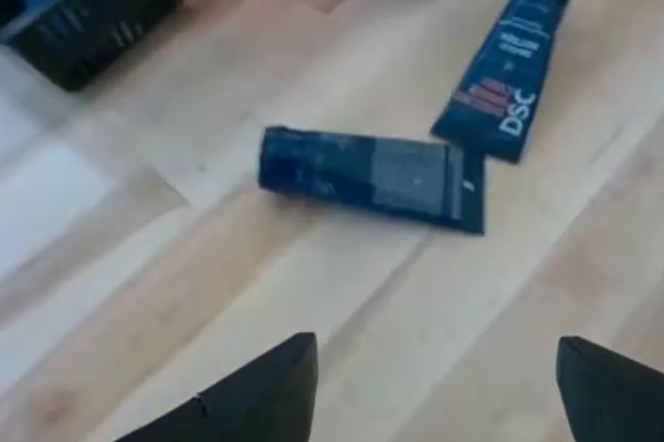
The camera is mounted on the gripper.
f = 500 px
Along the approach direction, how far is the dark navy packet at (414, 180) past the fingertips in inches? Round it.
about 5 inches

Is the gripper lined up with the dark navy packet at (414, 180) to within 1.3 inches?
yes

